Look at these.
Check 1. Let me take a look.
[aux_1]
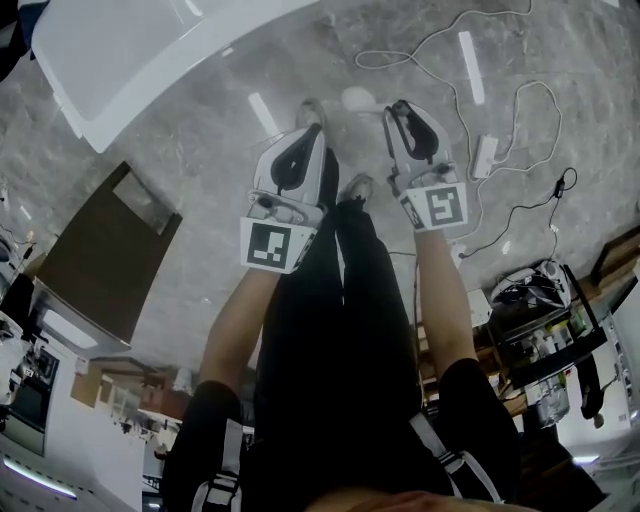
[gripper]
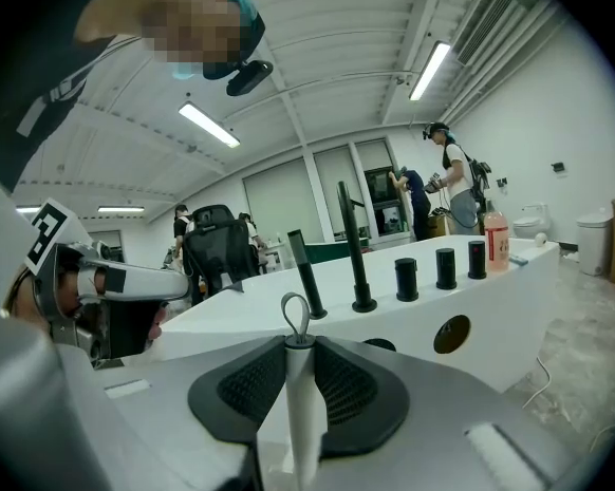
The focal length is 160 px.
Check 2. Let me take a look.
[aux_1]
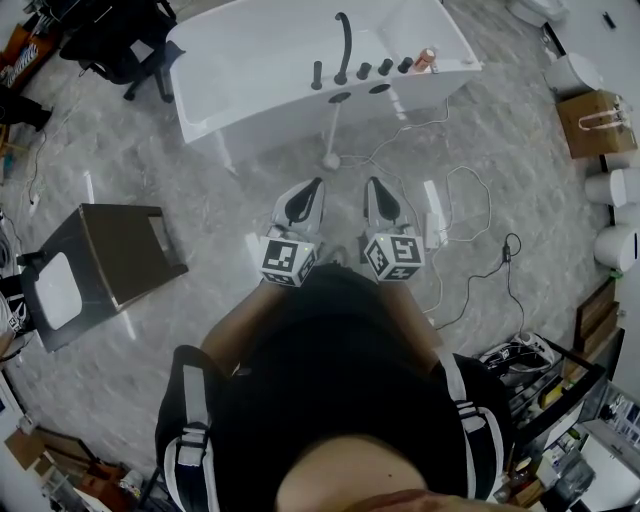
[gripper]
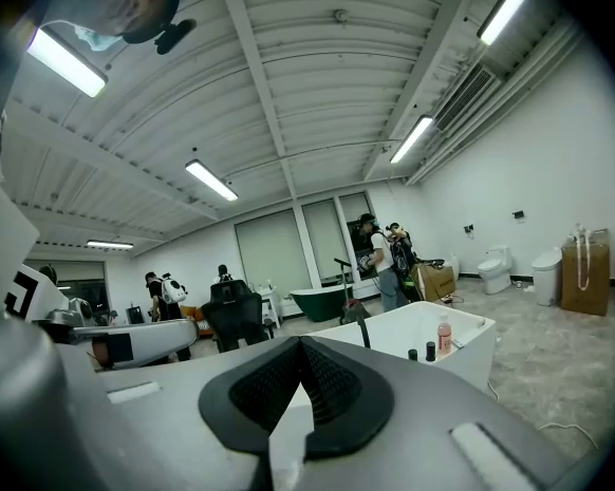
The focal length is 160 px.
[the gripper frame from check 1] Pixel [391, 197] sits 10 ft from the camera.
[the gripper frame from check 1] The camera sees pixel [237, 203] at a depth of 11 ft.
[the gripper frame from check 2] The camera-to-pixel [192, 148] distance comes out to 5 ft.
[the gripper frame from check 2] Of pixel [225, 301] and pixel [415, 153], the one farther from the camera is pixel [415, 153].
